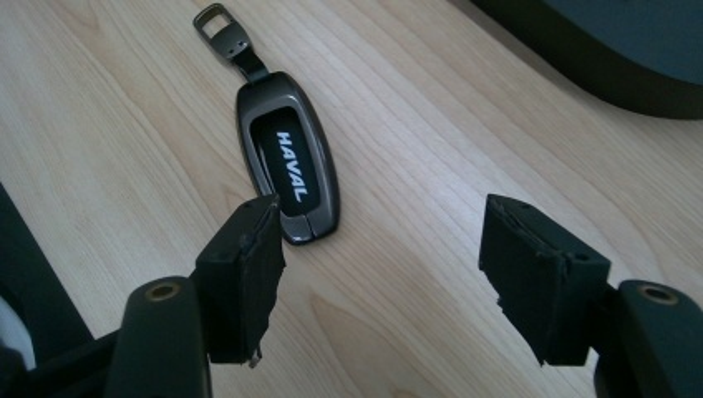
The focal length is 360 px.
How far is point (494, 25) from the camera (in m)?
0.190
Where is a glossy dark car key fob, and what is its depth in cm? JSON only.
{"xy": [282, 135], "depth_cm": 17.6}
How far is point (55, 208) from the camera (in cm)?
20.1
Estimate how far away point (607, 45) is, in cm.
15.1
